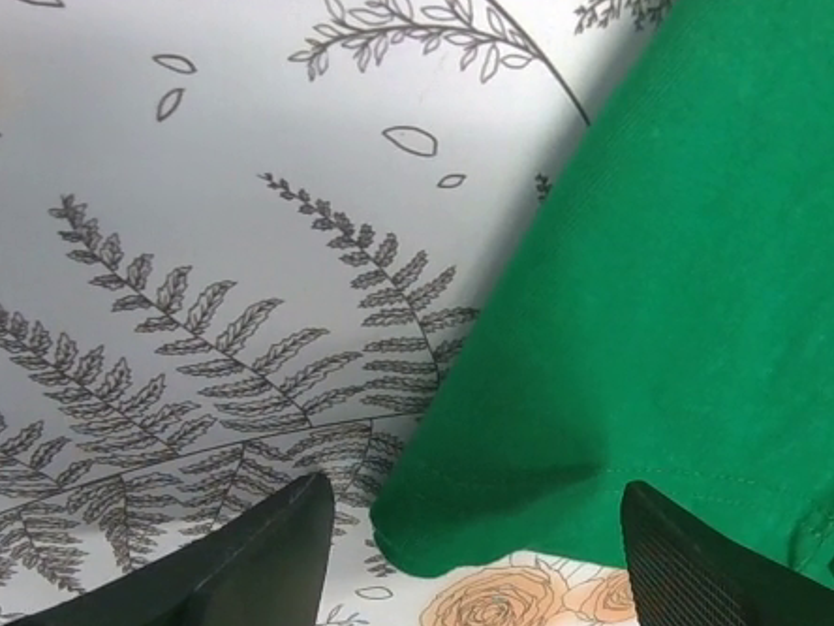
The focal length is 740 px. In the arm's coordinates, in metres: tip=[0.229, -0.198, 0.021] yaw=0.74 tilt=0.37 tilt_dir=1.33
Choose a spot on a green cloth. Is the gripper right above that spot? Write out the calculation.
Green cloth: pixel (789, 303)
Going straight down, the gripper lands at: (470, 492)
Offset right in the image ≈ 0.068 m
Offset up in the image ≈ 0.030 m
Image right, in the arm's axes = (cos(yaw), sin(yaw)) = (cos(0.74), sin(0.74)) = (0.738, 0.674)
Image up, in the arm's axes = (-sin(yaw), cos(yaw)) = (-0.674, 0.738)
Move = offset right × image right + offset up × image up = 0.068 × (0.738, 0.674) + 0.030 × (-0.674, 0.738) = (0.030, 0.068) m
Target = tip + move = (0.229, -0.198) + (0.030, 0.068) = (0.259, -0.130) m
Distance to move = √(0.030² + 0.068²) = 0.074 m
Lined up (within 0.02 m)? 0.074 ≥ 0.02, so no
